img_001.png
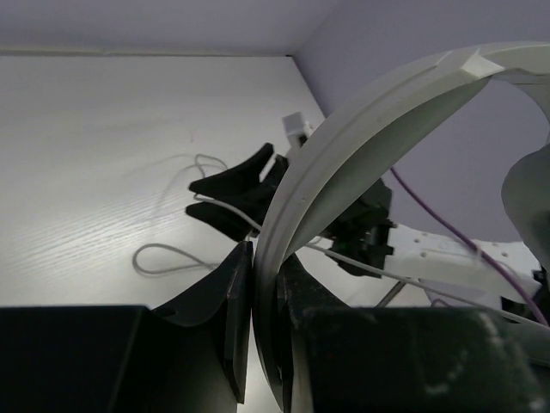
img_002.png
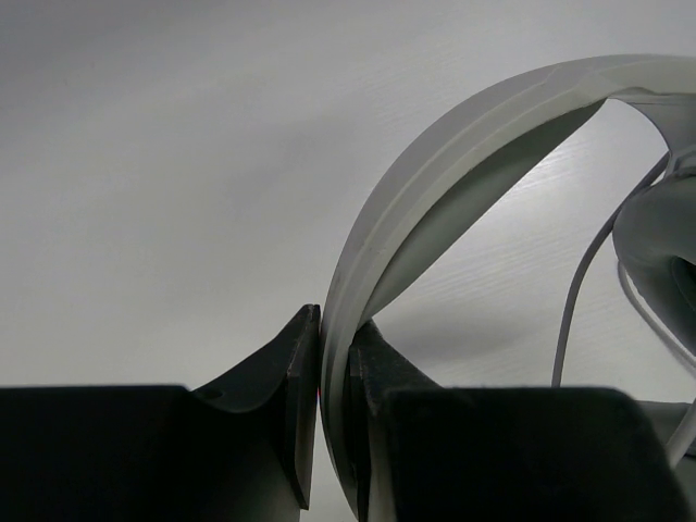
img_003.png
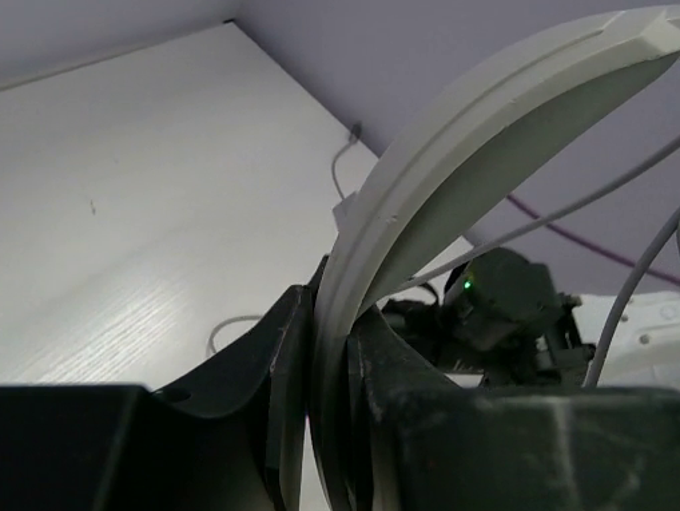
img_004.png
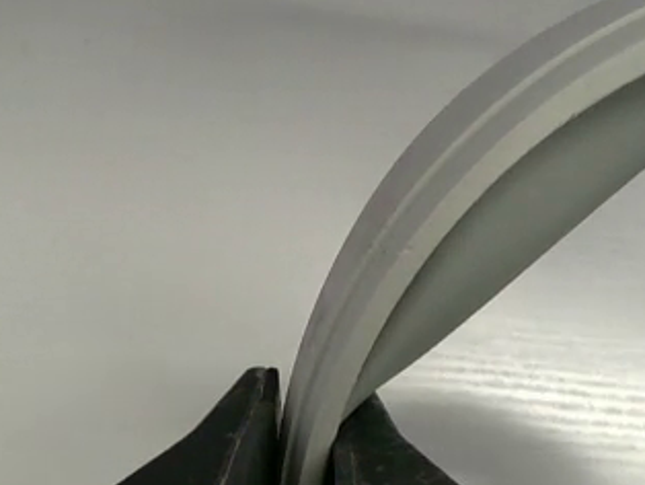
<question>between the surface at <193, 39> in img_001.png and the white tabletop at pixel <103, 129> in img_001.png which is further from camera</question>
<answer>The surface at <193, 39> in img_001.png</answer>
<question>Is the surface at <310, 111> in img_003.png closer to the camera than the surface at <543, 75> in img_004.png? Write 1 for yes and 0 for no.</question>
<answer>0</answer>
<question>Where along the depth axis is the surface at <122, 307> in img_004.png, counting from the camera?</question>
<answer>0.36 meters</answer>
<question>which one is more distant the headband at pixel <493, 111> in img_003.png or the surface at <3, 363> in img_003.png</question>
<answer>The surface at <3, 363> in img_003.png</answer>
